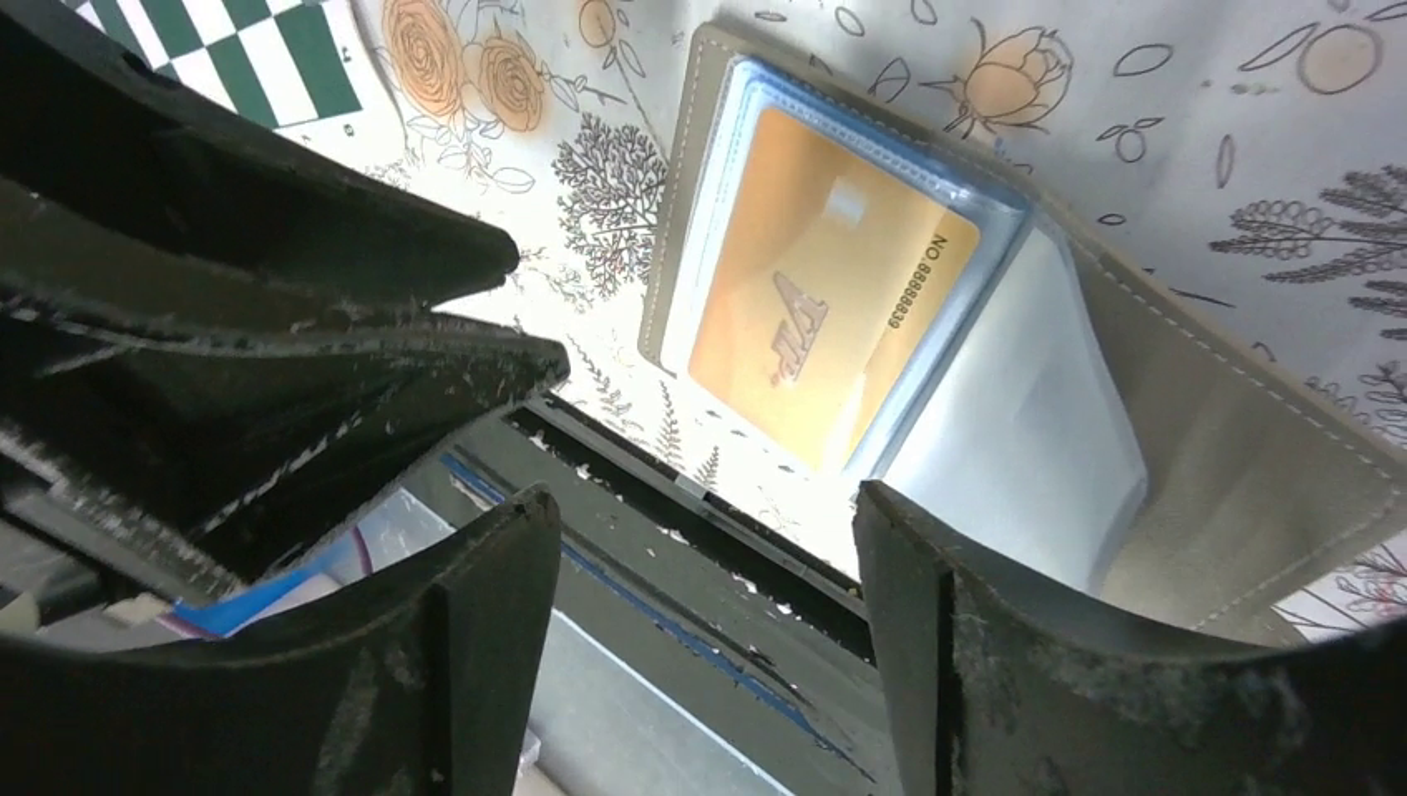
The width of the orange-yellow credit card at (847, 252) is 5.4 centimeters.
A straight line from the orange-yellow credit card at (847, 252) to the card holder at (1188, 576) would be 9.8 centimeters long.
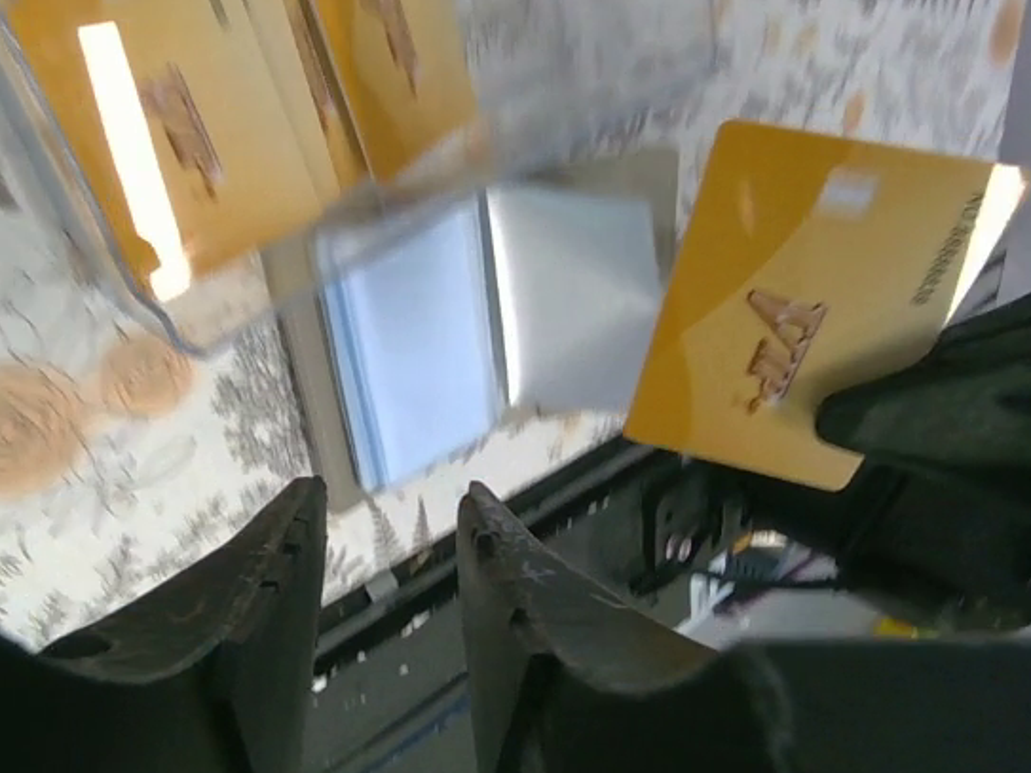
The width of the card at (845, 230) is 5.4 centimeters.
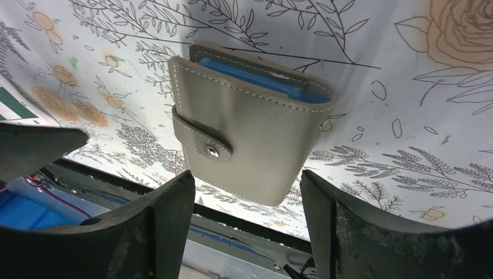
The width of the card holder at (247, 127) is 7.6 centimeters.
